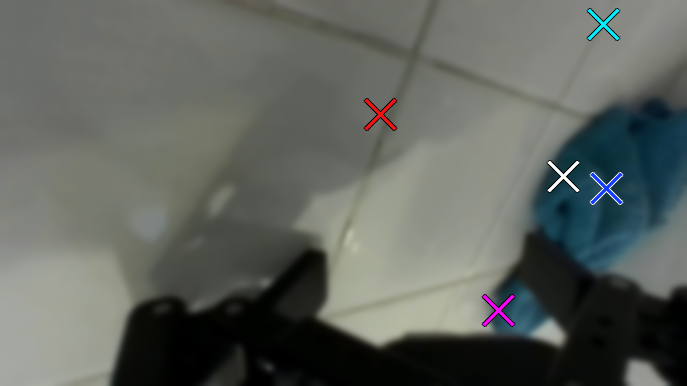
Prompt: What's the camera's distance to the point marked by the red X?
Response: 12.9 cm

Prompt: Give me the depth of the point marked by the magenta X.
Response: 27.3 cm

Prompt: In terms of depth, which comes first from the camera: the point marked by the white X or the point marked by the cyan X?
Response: the point marked by the cyan X

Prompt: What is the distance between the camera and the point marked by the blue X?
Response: 23.1 cm

